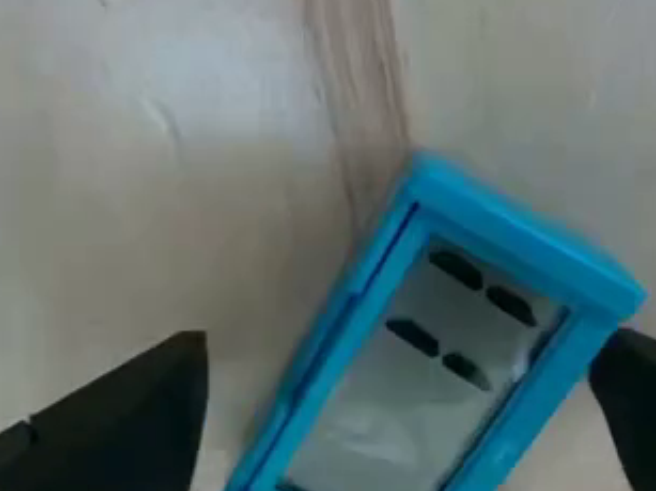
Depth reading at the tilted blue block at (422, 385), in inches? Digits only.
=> 3.8
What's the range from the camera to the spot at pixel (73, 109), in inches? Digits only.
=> 3.9
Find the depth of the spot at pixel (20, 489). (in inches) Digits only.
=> 2.4
